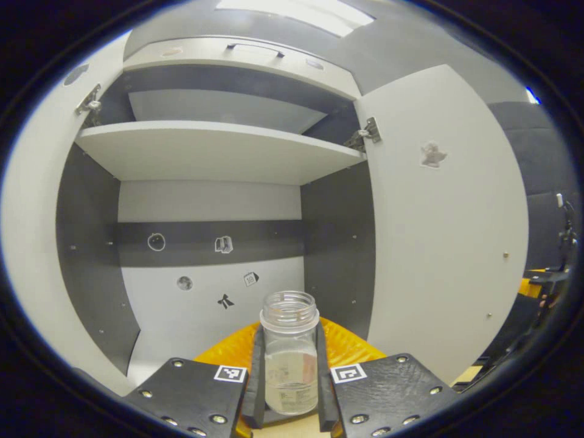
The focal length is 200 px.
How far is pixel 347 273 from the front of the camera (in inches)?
16.29

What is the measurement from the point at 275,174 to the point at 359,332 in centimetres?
48.0

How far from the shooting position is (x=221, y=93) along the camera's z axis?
33.2cm

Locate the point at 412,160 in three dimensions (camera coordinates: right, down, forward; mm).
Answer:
(203, -113, 270)

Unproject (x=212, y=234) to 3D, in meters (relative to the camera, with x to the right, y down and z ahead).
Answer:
(-0.199, 0.044, 0.458)

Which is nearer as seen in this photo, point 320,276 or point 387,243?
point 387,243

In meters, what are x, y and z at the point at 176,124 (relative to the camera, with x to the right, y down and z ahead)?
(-0.165, -0.156, 0.212)

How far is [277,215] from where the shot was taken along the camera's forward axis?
548 millimetres

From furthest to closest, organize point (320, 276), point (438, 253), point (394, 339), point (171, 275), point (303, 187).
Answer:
point (303, 187), point (320, 276), point (171, 275), point (394, 339), point (438, 253)

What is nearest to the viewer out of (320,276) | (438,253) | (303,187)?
(438,253)

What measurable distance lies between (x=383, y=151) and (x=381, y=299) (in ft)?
1.05

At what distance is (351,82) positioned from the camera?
36.3cm

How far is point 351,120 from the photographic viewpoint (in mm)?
386

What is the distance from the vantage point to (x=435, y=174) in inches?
9.29

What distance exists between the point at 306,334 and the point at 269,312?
0.03 metres

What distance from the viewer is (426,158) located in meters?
0.24

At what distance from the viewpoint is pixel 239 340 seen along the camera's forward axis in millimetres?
96

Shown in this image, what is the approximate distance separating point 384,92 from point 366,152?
0.17 metres

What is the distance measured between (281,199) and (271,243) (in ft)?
0.47

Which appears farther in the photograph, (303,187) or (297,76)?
(303,187)

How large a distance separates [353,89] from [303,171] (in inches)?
11.02

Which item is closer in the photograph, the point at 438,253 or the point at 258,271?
the point at 438,253

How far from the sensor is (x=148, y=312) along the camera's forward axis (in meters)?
0.34
